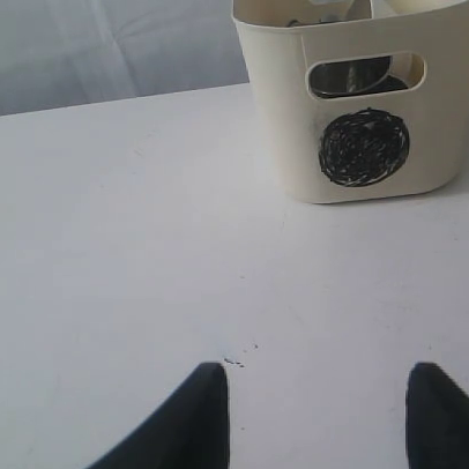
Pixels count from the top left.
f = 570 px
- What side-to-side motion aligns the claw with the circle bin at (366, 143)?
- 1.5 inches to the right
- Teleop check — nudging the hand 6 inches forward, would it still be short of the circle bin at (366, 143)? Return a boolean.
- true
